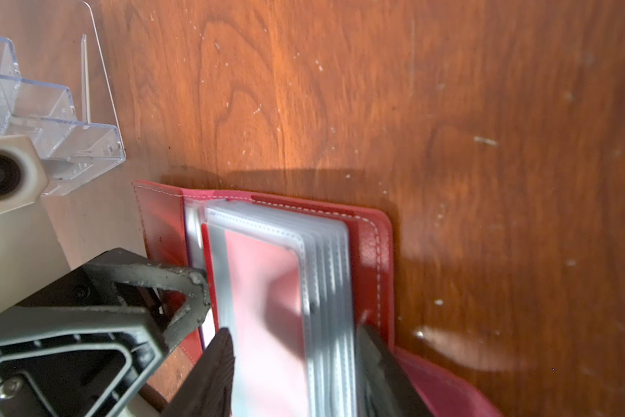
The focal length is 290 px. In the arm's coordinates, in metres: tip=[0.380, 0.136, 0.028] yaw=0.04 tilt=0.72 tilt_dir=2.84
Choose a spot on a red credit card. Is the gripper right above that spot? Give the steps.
Red credit card: pixel (263, 283)
Where the gripper would land: (290, 343)
Error right in the picture ≈ -0.011 m
Error up in the picture ≈ 0.016 m
Picture right, in the arm's axes = (cos(yaw), sin(yaw)) = (cos(0.04), sin(0.04)) = (0.999, 0.040)
Picture up, in the arm's axes = (-sin(yaw), cos(yaw)) = (-0.040, 0.999)
Move = error right × picture right + error up × picture up = -0.011 × (0.999, 0.040) + 0.016 × (-0.040, 0.999) = (-0.012, 0.016) m
Goal = tip + move = (0.380, 0.136) + (-0.012, 0.016) = (0.368, 0.152) m
Length of the move = √((-0.012)² + 0.016²) = 0.02000 m
Lined up (within 0.02 m)? 0.02000 ≥ 0.02, so no
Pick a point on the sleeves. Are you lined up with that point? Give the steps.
Sleeves: pixel (327, 266)
Where the gripper would land: (290, 343)
Error right in the picture ≈ 0.009 m
Error up in the picture ≈ 0.026 m
Picture right, in the arm's axes = (cos(yaw), sin(yaw)) = (cos(0.04), sin(0.04)) = (0.999, 0.040)
Picture up, in the arm's axes = (-sin(yaw), cos(yaw)) = (-0.040, 0.999)
Move = error right × picture right + error up × picture up = 0.009 × (0.999, 0.040) + 0.026 × (-0.040, 0.999) = (0.008, 0.026) m
Goal = tip + move = (0.380, 0.136) + (0.008, 0.026) = (0.388, 0.162) m
Length of the move = √(0.008² + 0.026²) = 0.027 m
Lined up (within 0.02 m)? 0.027 ≥ 0.02, so no
